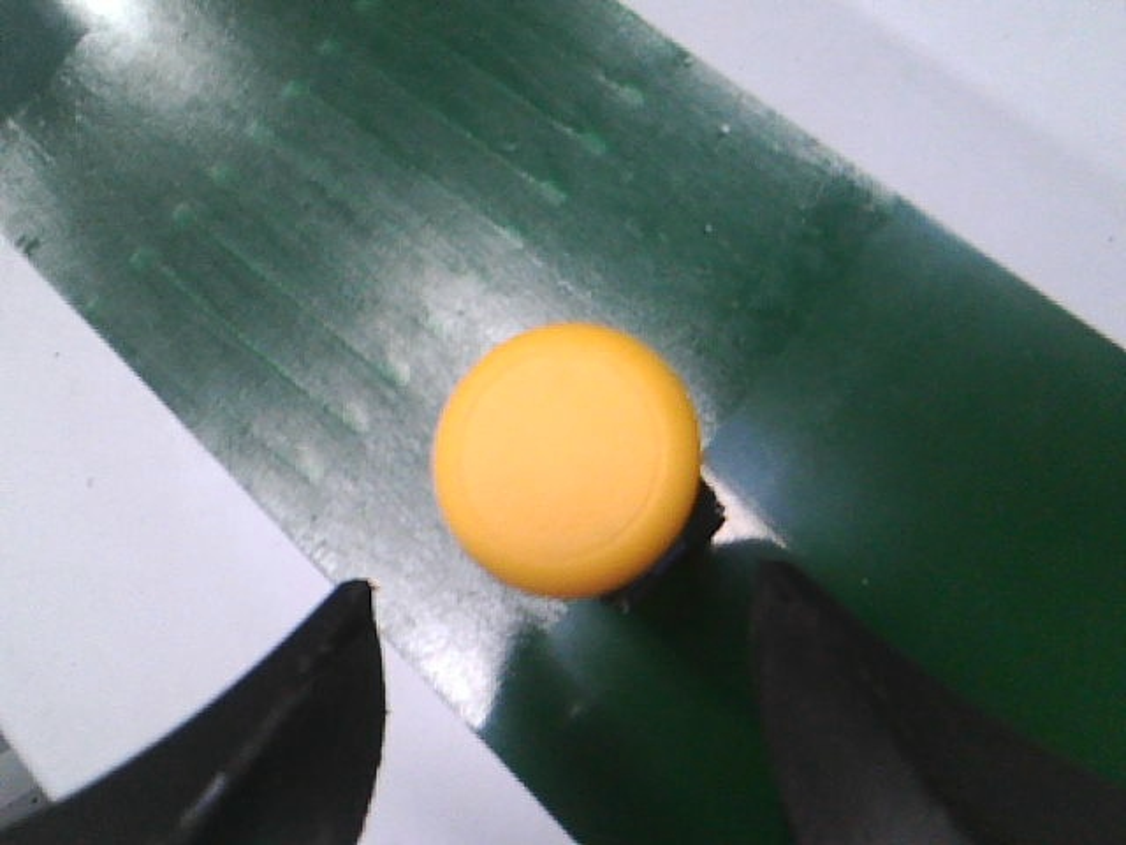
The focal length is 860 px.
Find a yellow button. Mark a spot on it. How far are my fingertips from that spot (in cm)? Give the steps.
Where the fingertips would meet: at (579, 639), depth ≈ 11.7 cm
Yellow button: at (569, 435), depth ≈ 12.5 cm
Forward = object depth - fingertip depth = 12.5 - 11.7 = 0.8 cm
Right of the fingertips ≈ -0.1 cm
Down from the fingertips ≈ -2.7 cm
Distance = √(forward² + right² + down²) = √(0.8² + (-0.1)² + (-2.7)²) = 2.8 cm
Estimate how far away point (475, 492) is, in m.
0.126
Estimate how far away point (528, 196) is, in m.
0.210
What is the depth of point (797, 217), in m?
0.196
